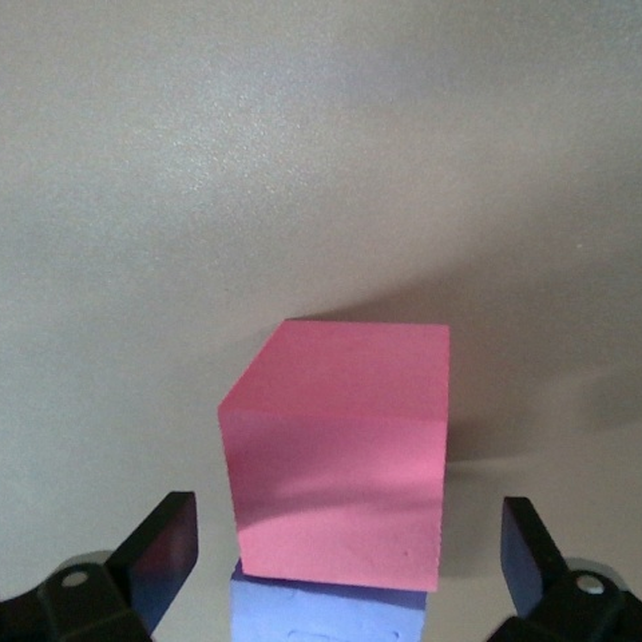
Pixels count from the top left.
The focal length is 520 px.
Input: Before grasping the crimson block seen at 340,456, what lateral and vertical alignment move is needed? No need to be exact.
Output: Move 0 centimeters to the left and 3 centimeters up to align with the crimson block seen at 340,456.
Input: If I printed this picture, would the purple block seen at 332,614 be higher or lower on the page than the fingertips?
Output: The purple block seen at 332,614 is lower in the picture.
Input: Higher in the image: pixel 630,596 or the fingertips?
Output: In the image, the fingertips appear higher than pixel 630,596.
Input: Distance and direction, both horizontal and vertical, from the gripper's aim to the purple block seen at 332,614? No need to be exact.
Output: 1 centimeter to the left and 3 centimeters down to line up with the purple block seen at 332,614.
